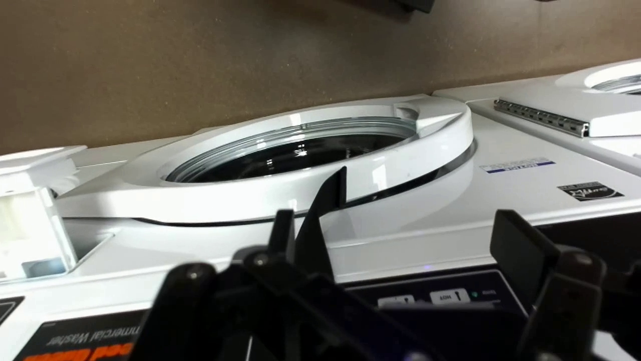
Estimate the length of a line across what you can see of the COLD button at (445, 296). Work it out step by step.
Real size ≈ 2.4 cm
Opposite edges: (430, 297), (468, 295)
Size in the image = sqrt((468 - 430)^2 + (297 - 295)^2) = 38 px
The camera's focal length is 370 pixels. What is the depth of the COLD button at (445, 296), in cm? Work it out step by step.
Distance = focal length * real size / size in the image = 370 * 2.4 / 38 = 23.4 cm
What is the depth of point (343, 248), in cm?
30.9
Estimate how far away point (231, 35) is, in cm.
107.5
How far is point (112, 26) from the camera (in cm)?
105.3
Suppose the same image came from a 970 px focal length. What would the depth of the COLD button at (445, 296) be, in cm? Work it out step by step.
Distance = focal length * real size / size in the image = 970 * 2.4 / 38 = 61.3 cm
